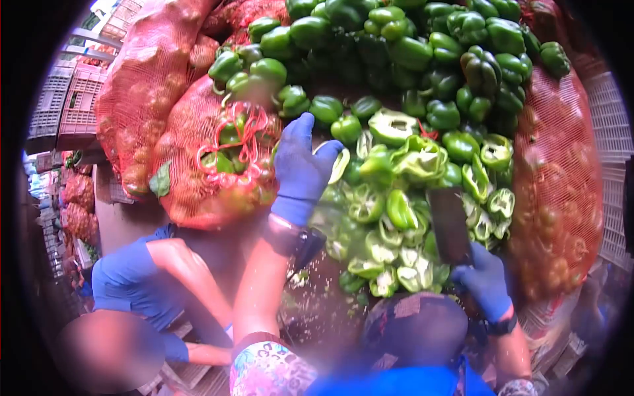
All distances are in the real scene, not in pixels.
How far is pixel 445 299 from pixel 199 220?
51.5cm

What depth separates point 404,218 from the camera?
0.383 metres

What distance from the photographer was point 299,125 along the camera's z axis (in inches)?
11.74

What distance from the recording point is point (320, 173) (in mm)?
285

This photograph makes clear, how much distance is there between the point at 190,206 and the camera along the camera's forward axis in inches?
15.44

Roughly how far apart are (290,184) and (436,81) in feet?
1.169

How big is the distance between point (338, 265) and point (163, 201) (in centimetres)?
49.6

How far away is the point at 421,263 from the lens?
0.420 meters

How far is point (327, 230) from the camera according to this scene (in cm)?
49.8

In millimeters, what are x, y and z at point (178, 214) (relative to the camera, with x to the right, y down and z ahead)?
(-368, 22, 399)

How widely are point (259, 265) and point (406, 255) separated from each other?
342 millimetres

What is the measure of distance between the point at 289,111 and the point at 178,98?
31.8cm

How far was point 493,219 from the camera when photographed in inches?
15.29

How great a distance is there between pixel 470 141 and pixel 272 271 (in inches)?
17.77

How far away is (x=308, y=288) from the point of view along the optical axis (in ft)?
1.846

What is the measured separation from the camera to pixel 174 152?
1.256ft

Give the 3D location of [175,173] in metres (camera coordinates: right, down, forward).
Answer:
(-0.363, -0.075, 0.377)

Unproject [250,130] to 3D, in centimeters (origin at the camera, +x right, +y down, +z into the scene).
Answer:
(-18.3, -17.5, 42.9)
